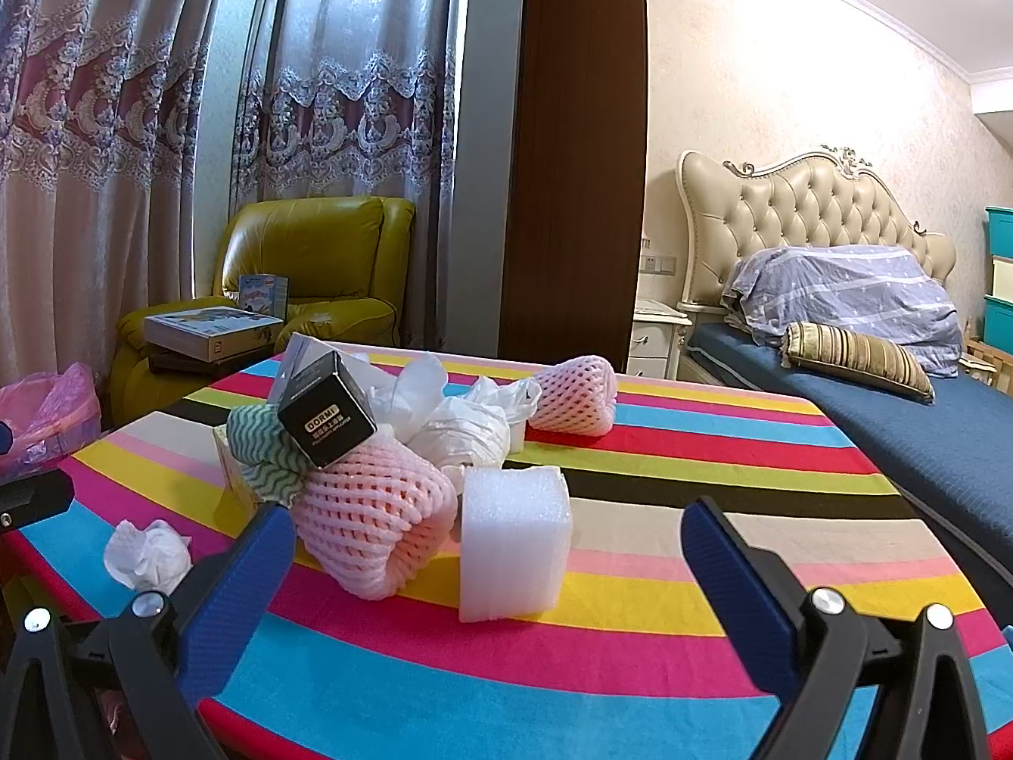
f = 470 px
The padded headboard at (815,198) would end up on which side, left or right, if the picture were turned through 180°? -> left
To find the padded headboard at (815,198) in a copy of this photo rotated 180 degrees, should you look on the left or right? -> left
